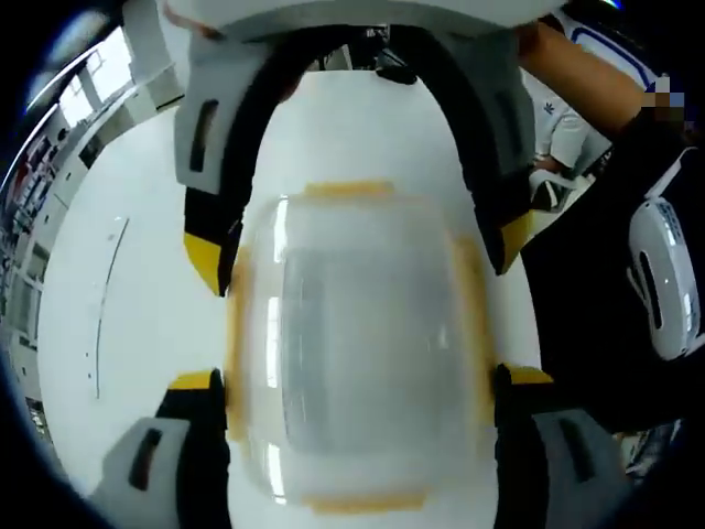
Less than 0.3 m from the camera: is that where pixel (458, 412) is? yes
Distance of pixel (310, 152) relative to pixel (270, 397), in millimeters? 284
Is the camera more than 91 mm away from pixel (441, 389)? yes
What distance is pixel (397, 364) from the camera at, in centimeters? 17.7
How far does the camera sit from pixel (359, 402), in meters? 0.163
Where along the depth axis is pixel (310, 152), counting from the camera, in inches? 10.9
